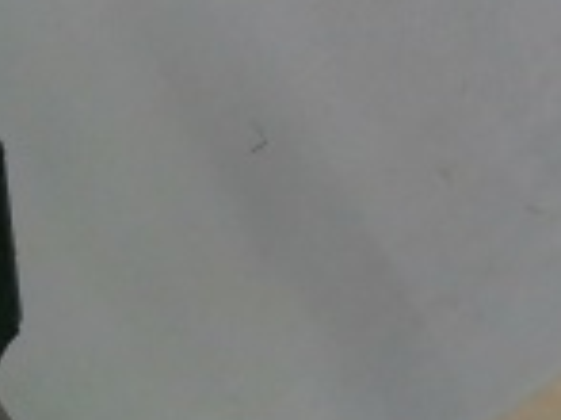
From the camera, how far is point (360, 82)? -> Depth: 230 mm.
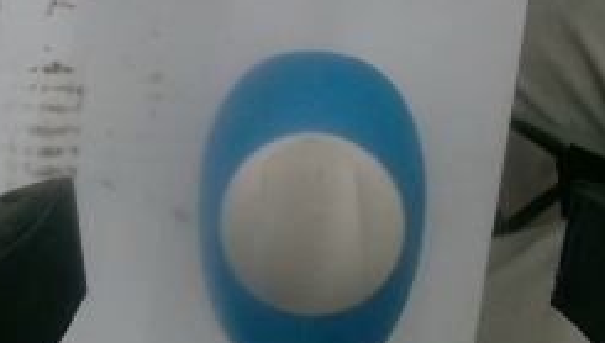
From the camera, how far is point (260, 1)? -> Depth: 275 mm.
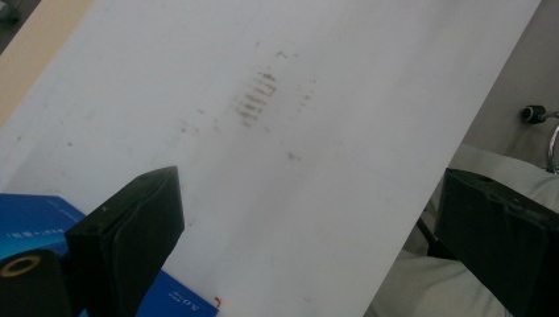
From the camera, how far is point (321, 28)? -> Depth: 364 mm.
